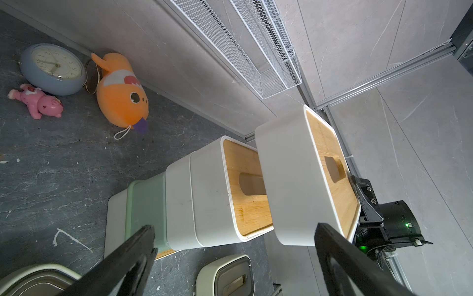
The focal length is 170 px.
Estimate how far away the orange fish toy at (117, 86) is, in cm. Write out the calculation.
Physical span: about 17.4 cm
Opposite edges: (106, 54), (132, 128)
Span in the image = sqrt((132 - 106)^2 + (128 - 54)^2) = 78 px
Depth = focal length * physical span / span in the image = 170 * 17.4 / 78 = 37.9 cm
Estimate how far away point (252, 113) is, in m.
0.850
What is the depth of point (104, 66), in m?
0.362
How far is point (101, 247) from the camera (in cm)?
31.8
